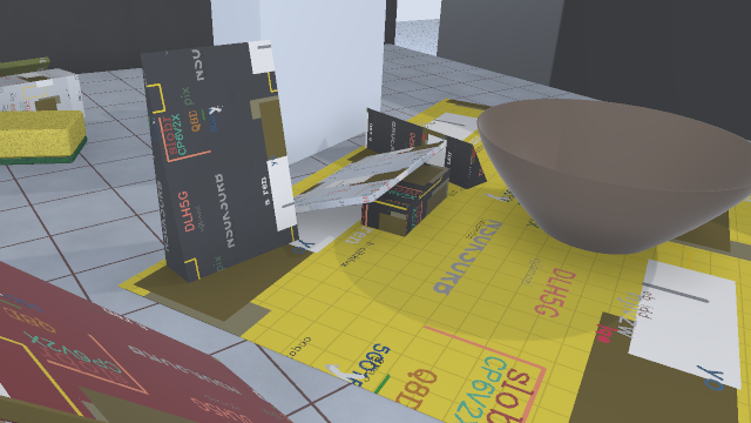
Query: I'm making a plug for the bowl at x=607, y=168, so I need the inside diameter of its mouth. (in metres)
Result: 0.199
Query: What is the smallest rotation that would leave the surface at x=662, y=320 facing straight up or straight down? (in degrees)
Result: 0
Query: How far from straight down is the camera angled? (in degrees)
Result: 64
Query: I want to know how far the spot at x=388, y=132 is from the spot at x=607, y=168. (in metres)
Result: 0.201
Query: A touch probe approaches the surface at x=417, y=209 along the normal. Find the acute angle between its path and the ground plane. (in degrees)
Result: 0
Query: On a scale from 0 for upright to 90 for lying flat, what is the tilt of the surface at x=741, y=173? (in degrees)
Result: 31
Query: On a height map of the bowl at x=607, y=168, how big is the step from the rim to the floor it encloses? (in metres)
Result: 0.070
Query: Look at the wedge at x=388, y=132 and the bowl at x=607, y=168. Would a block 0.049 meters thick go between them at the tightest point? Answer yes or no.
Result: No
